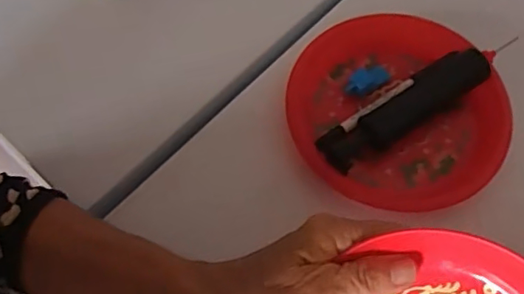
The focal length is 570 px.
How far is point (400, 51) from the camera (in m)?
0.411
